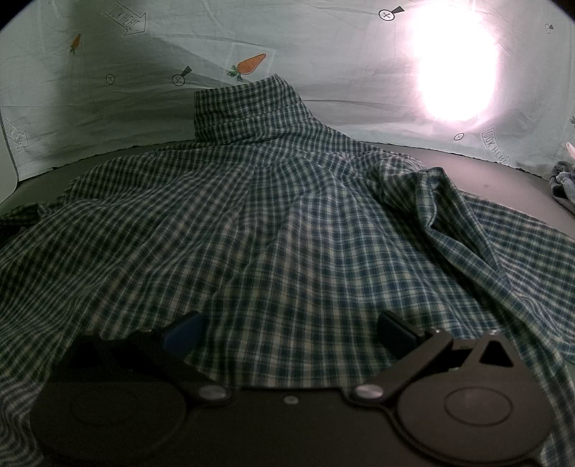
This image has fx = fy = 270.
What distance is the dark table located at (x=503, y=176) from the camera at?
383 mm

what's the real distance the green-and-white checked shirt located at (x=273, y=222) to the bright glare located at (x=452, y=61)
477 mm

Would you say point (x=216, y=278) sits under 250 mm away from the camera?
Yes

Quick one: depth of the green-and-white checked shirt located at (x=273, y=222)?
221 mm

How far is point (x=162, y=51) beyond point (x=369, y=346) as seen from the camera?
217 mm

In this picture, how far from the camera is the bright glare located at (x=452, y=61)?
343 mm

